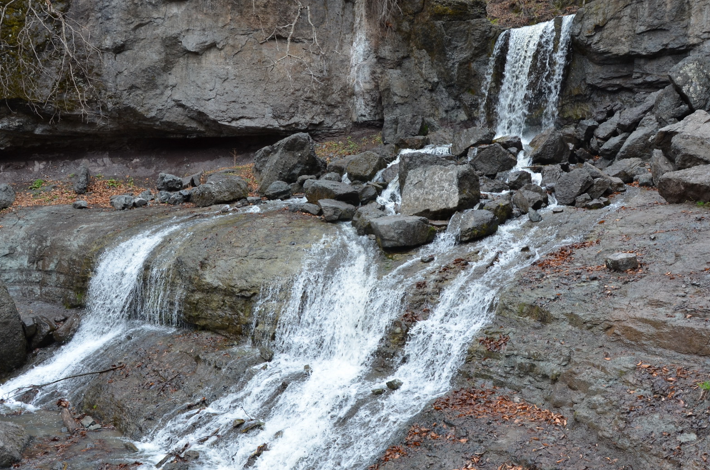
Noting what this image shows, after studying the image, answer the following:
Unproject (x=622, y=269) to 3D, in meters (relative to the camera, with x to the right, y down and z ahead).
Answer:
(3.49, 0.45, 7.28)

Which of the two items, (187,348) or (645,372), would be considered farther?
(187,348)

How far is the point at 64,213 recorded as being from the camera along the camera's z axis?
42.7 ft

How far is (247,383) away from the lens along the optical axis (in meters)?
7.76

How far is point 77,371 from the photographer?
908cm

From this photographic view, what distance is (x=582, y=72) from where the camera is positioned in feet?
49.1

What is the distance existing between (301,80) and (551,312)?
12075 mm

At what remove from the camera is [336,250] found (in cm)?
972

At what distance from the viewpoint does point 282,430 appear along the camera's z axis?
6.81 meters

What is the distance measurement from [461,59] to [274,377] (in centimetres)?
1163

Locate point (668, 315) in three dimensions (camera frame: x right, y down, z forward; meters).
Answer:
(3.48, 0.89, 6.19)

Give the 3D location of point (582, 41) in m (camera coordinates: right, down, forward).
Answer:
(5.92, -5.01, 14.59)

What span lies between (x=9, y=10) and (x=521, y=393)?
15443 mm

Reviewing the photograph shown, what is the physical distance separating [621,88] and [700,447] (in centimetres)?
1204

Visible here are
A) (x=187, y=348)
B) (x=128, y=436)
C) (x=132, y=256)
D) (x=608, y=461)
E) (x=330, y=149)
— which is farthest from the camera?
(x=330, y=149)

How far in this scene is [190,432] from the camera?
7089 mm

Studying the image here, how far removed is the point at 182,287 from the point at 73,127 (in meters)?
8.77

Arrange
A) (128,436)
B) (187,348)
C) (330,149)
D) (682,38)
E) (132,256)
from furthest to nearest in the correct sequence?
(330,149)
(682,38)
(132,256)
(187,348)
(128,436)

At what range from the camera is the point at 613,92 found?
48.6 feet

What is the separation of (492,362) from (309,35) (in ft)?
42.2

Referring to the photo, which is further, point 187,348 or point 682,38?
point 682,38

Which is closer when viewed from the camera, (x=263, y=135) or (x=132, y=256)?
(x=132, y=256)

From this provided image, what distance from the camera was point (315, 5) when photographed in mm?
16631
